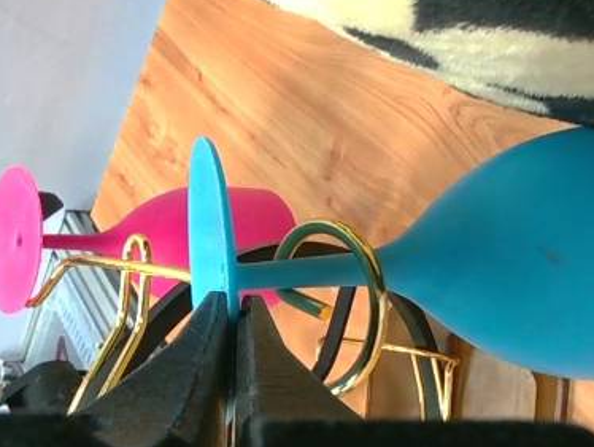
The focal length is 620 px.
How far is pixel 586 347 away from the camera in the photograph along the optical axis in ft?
0.516

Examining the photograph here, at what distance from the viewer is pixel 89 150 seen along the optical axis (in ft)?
2.677

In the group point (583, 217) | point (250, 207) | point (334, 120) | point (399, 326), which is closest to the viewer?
point (583, 217)

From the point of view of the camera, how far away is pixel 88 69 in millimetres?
744

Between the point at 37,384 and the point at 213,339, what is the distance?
552 mm

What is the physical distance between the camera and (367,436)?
0.111 feet

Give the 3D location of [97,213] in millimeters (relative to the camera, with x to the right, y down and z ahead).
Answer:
(-259, -12, 789)

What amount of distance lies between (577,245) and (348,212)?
0.338 m

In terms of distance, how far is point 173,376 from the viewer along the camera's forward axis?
0.303 ft

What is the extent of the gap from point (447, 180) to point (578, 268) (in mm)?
282

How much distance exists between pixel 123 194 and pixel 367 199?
0.379 metres

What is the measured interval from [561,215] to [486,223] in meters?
0.018

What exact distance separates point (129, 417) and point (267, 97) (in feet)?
1.652

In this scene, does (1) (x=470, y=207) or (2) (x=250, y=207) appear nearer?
(1) (x=470, y=207)

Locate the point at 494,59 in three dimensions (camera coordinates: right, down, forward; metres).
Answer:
(0.040, -0.033, 0.127)

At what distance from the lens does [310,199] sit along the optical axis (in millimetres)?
518

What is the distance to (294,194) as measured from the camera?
53.2cm

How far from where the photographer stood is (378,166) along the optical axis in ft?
1.541

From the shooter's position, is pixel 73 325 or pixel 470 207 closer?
pixel 470 207

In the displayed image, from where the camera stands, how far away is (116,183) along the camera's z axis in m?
0.756

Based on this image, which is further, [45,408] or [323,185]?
[45,408]

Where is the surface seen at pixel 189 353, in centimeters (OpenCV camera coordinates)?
(-1.8, 2.2, 10.3)

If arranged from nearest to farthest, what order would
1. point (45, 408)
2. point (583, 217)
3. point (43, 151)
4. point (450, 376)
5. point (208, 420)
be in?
point (208, 420)
point (583, 217)
point (450, 376)
point (45, 408)
point (43, 151)
